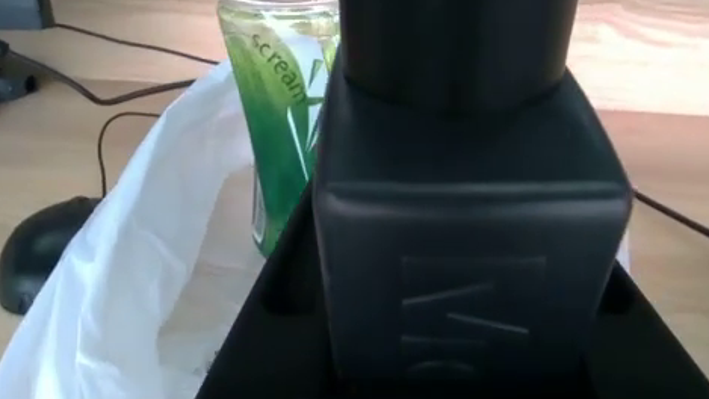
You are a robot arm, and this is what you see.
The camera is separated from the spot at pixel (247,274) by 0.290 m.
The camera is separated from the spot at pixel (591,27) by 0.442 m.
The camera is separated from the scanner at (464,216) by 0.055 m.
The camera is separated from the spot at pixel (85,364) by 0.183 m.
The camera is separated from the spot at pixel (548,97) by 0.068 m.
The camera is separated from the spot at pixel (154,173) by 0.235 m.
